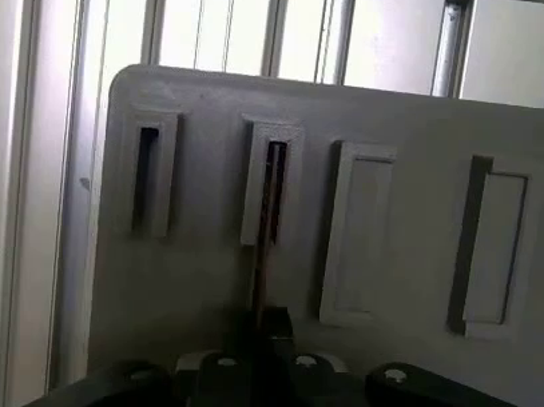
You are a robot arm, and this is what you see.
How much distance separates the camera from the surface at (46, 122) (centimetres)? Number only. 16.6
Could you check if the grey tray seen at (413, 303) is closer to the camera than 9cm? Nope
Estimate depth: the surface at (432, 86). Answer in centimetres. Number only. 18.1
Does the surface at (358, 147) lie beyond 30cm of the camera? Nope
